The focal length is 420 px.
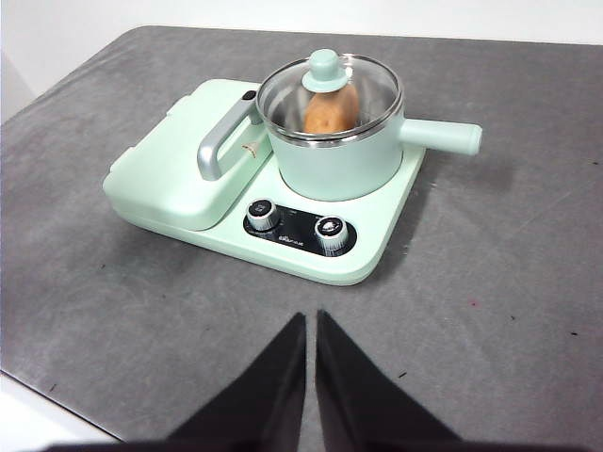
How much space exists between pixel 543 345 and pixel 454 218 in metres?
0.168

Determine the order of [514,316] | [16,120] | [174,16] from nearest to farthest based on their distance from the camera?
[514,316] → [16,120] → [174,16]

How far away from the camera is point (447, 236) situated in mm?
489

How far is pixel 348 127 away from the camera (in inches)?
17.91

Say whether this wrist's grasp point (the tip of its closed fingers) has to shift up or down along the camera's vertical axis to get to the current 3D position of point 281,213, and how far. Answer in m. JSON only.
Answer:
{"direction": "up", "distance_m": 0.043}

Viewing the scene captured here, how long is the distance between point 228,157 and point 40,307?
300mm

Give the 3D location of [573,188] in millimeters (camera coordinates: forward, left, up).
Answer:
(499, -309, 42)

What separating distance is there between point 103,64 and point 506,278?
36.82 inches

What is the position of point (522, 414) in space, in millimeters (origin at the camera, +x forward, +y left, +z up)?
(357, -179, -159)

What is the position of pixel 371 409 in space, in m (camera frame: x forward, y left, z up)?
(0.074, -0.011, -0.032)

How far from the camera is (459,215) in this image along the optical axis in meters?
0.505

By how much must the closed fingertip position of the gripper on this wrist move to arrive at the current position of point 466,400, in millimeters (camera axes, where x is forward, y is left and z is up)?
(249, -136, -124)

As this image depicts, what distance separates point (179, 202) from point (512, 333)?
1.207ft

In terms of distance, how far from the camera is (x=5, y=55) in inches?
55.63

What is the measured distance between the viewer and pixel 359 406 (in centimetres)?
7.5

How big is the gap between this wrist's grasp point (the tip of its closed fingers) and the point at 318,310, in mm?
338

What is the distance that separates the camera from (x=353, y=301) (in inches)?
17.91

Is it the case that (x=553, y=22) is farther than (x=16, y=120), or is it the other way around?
(x=16, y=120)

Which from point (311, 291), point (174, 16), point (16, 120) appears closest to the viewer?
point (311, 291)

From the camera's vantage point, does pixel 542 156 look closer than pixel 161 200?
No

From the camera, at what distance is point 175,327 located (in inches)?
18.64

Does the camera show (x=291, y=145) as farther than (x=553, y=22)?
No

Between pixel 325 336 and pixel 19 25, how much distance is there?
1579 mm

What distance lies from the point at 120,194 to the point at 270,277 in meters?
0.206

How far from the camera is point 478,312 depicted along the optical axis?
1.387 feet

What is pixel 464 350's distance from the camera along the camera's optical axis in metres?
0.400

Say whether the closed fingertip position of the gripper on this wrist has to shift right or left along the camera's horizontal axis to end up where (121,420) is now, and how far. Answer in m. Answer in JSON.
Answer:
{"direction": "left", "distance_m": 0.184}
